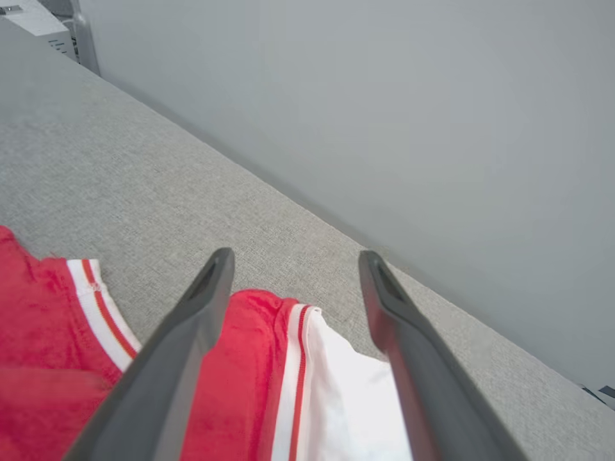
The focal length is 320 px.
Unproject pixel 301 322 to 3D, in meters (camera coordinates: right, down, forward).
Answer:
(-0.004, 0.060, 0.204)

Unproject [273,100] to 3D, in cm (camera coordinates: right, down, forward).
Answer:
(-5.0, -19.1, 45.6)

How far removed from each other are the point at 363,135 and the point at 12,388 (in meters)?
0.407

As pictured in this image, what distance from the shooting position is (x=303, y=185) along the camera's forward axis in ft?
1.723

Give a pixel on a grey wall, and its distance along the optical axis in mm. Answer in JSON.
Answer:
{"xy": [453, 129], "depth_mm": 359}

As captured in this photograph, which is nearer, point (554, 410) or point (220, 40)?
point (554, 410)

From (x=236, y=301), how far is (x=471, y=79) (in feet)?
1.022

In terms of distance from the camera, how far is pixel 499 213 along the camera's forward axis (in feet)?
1.291

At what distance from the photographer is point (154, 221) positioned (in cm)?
21.7

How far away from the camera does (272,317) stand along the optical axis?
0.205 metres

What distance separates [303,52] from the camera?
1.278 ft

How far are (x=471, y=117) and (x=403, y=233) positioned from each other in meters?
0.193

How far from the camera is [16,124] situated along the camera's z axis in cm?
22.6

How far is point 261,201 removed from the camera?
0.272 meters

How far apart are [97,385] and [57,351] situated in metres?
0.029

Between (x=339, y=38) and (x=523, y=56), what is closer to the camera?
(x=523, y=56)

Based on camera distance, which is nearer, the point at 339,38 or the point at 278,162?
the point at 339,38

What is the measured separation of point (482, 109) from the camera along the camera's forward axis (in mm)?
333
